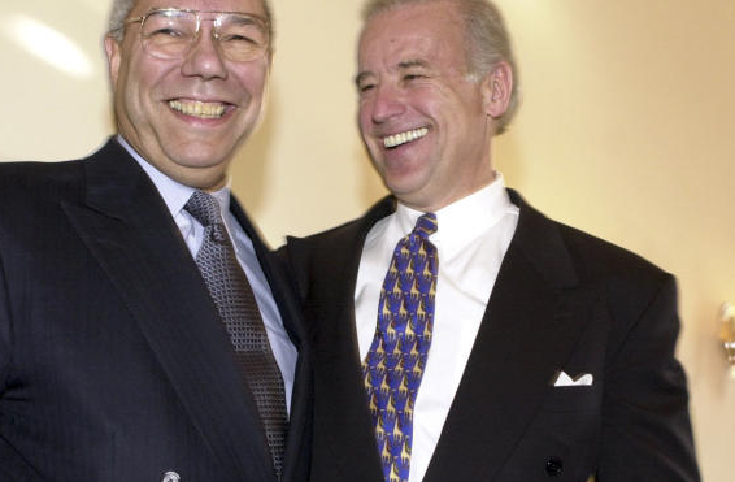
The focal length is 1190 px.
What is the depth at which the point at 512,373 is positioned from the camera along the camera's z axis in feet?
7.02

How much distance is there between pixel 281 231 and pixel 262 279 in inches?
59.1

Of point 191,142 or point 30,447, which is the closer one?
point 30,447

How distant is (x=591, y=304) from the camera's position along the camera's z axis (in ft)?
7.43

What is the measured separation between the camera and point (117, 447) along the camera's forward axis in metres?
1.47

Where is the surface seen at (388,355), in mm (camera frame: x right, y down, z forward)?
(40, 213, 2213)

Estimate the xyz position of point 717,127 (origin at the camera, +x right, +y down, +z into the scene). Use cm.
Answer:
(161, -52, 563)

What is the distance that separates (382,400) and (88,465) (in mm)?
783

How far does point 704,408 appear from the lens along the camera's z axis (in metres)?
5.02

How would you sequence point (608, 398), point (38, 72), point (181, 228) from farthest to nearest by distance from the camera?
point (38, 72)
point (608, 398)
point (181, 228)

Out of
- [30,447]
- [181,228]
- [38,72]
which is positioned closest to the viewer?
[30,447]

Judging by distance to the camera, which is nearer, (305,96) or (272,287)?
(272,287)

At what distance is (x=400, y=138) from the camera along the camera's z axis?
2502mm

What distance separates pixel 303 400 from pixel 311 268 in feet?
2.25

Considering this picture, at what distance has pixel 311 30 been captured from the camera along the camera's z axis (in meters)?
3.75

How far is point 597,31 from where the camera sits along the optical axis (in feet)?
16.6

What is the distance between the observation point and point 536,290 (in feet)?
7.45

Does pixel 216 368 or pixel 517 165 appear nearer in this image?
pixel 216 368

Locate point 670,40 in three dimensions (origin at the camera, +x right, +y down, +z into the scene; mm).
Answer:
(1357, -894, 5503)

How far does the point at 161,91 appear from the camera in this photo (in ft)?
6.49

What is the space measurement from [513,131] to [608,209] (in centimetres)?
61

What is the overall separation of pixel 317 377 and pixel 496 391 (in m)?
0.32

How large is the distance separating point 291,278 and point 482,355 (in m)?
0.40
